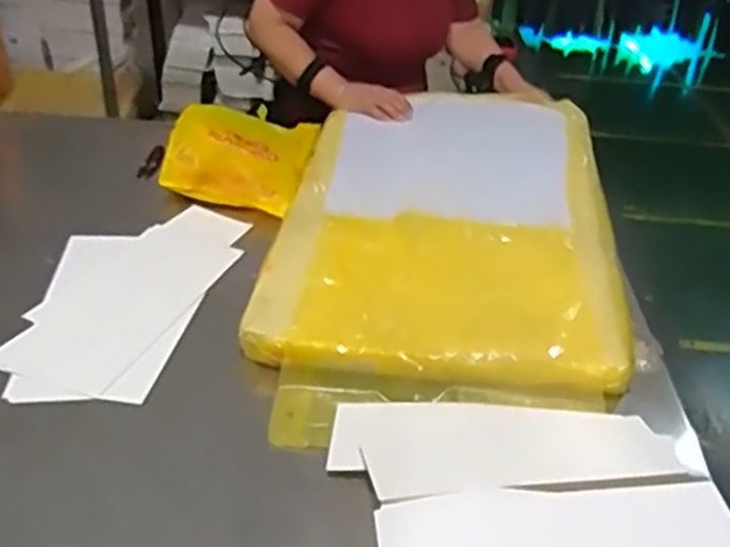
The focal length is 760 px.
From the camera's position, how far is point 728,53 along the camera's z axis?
2.094 m

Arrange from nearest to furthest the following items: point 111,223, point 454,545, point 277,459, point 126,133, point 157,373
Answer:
1. point 454,545
2. point 277,459
3. point 157,373
4. point 111,223
5. point 126,133

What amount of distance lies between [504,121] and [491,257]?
44.3 cm

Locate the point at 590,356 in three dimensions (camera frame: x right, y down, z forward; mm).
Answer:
(259, 95, 850)

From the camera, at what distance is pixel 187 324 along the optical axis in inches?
38.67

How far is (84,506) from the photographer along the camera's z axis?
2.496 ft

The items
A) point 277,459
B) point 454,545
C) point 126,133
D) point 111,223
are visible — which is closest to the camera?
point 454,545

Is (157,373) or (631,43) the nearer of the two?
(157,373)

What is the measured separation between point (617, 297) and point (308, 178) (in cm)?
52.8

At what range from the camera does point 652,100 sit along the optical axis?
6.934 feet

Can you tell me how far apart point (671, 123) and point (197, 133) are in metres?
1.392

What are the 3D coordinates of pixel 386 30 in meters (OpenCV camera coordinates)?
(0.048, -0.488, 1.568)

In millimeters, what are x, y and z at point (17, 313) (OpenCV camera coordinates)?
(-424, 51, 993)

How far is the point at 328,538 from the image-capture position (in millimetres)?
702

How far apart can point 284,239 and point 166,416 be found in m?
0.317

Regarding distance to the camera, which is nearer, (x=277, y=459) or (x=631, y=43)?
(x=277, y=459)

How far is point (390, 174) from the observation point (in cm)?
121.4

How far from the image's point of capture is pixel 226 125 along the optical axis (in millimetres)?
1279

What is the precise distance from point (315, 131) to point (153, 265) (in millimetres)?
438

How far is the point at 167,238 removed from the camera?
1.149 metres

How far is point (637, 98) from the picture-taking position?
83.42 inches

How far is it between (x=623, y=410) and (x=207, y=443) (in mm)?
468

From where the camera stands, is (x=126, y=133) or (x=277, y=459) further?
(x=126, y=133)
